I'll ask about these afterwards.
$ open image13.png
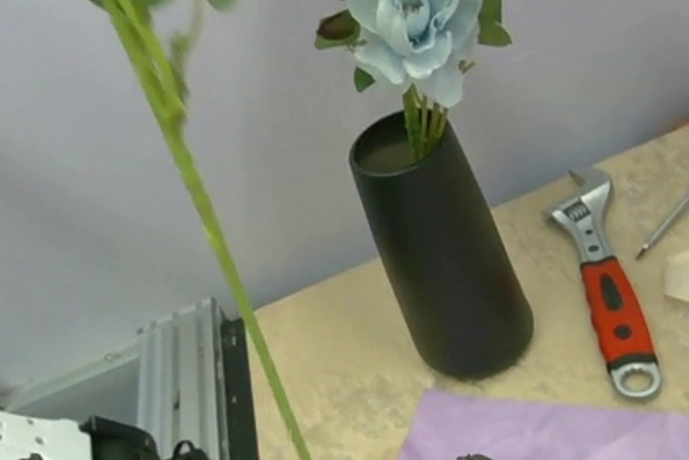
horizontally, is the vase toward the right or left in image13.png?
right

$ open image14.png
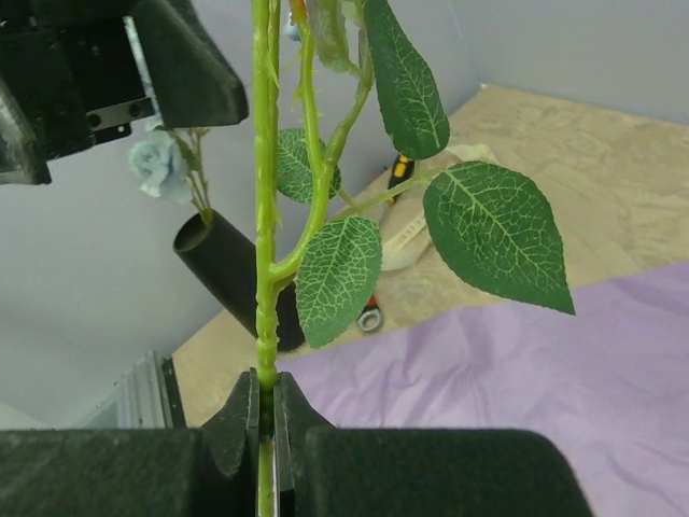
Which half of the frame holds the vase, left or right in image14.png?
left

